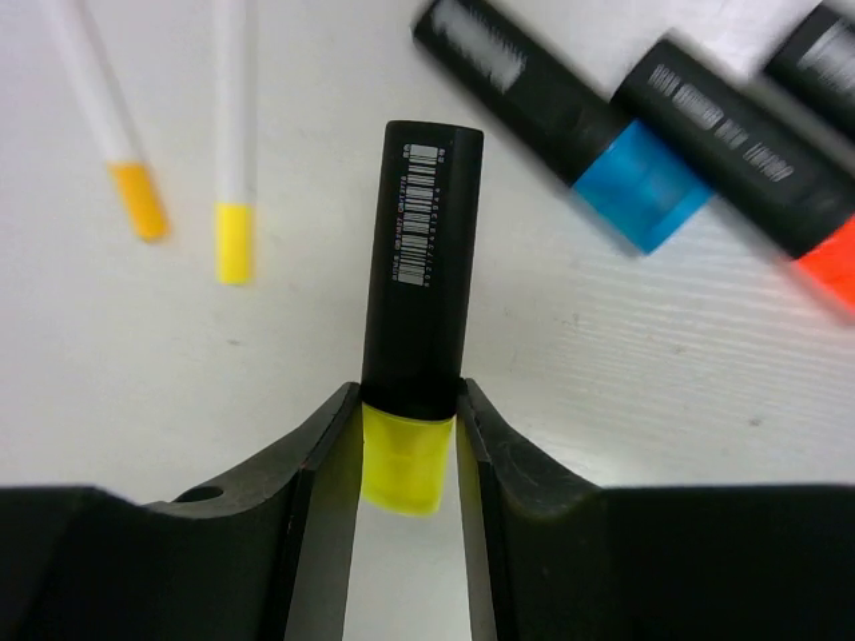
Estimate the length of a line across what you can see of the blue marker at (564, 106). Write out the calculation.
Physical size ≈ 2.3 cm
Edges: (528, 146), (585, 83)
Size in the image = √((585 − 528)² + (146 − 83)²) = 85 px
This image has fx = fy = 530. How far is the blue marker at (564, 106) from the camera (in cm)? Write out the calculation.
Depth = focal length × physical size / size in the image = 530 × 2.3 / 85 = 14.3 cm
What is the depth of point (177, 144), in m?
0.197
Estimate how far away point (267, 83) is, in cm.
18.4
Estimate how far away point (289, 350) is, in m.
0.204
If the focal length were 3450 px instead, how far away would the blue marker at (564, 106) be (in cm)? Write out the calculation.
Depth = focal length × physical size / size in the image = 3450 × 2.3 / 85 = 93.4 cm
